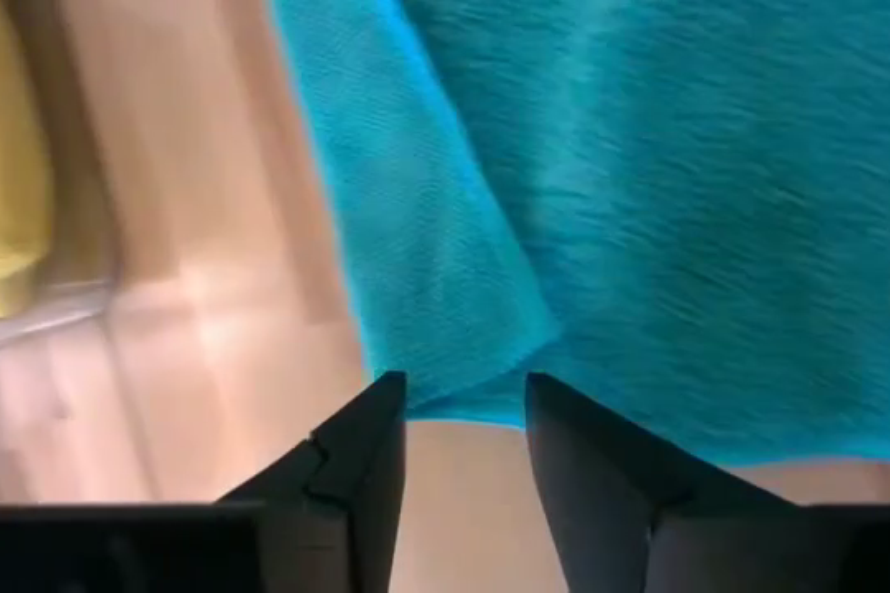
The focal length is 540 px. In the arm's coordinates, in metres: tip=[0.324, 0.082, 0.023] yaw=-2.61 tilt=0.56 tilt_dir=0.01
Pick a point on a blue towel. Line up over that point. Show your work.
Blue towel: pixel (632, 173)
Going straight down, the gripper lands at: (487, 383)
Gap right in the image ≈ 0.029 m
Gap up in the image ≈ 0.044 m
Image right, in the arm's axes = (cos(yaw), sin(yaw)) = (cos(-2.61), sin(-2.61)) = (-0.862, -0.507)
Image up, in the arm's axes = (-sin(yaw), cos(yaw)) = (0.507, -0.862)
Move = gap right × image right + gap up × image up = 0.029 × (-0.862, -0.507) + 0.044 × (0.507, -0.862) = (-0.003, -0.053) m
Target = tip + move = (0.324, 0.082) + (-0.003, -0.053) = (0.321, 0.029) m
Length of the move = √((-0.003)² + (-0.053)²) = 0.053 m
Lined up before the move (within 0.02 m)? 0.053 ≥ 0.02, so no
